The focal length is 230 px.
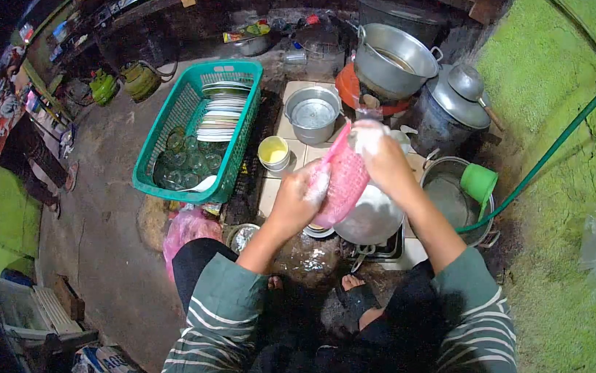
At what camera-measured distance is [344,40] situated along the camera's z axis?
43.49 inches

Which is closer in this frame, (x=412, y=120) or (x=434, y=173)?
(x=434, y=173)

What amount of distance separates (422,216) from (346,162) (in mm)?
134

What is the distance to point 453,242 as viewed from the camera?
0.247 meters

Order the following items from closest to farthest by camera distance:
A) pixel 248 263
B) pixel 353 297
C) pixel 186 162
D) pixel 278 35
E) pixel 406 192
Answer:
pixel 406 192, pixel 248 263, pixel 353 297, pixel 186 162, pixel 278 35

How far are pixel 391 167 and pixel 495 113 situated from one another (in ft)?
2.614

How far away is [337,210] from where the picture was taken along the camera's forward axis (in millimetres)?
338

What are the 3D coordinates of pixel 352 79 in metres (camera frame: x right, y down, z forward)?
(0.228, -0.465, 0.876)

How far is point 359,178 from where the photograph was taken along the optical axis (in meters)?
0.325

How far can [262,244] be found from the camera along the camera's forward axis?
1.032 feet

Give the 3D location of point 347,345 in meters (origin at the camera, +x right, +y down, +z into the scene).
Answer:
(0.158, 0.553, 0.628)

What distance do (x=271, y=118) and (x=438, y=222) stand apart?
0.903 m

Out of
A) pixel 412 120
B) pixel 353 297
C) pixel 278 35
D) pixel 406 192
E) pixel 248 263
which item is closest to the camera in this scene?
pixel 406 192

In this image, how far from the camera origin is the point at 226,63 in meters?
0.853

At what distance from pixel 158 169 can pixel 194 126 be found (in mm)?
230

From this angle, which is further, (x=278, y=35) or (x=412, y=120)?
(x=278, y=35)

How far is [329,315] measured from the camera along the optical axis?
0.672m

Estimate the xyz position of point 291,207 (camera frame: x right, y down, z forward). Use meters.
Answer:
(-0.009, 0.028, 0.304)

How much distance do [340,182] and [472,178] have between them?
25.22 inches

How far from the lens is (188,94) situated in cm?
87.9

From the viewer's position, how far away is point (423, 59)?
656 millimetres

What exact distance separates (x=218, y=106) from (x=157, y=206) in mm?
540

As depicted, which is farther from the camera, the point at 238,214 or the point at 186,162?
the point at 238,214
